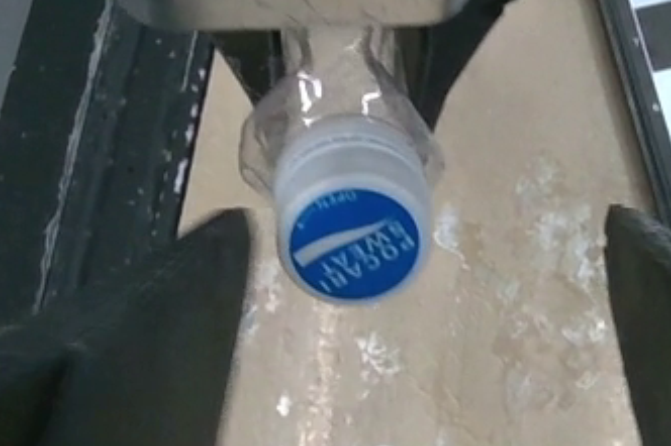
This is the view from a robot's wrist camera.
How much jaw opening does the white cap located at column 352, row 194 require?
about 3 cm

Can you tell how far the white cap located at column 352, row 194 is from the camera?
about 15 cm

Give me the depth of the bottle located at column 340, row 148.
about 15 cm

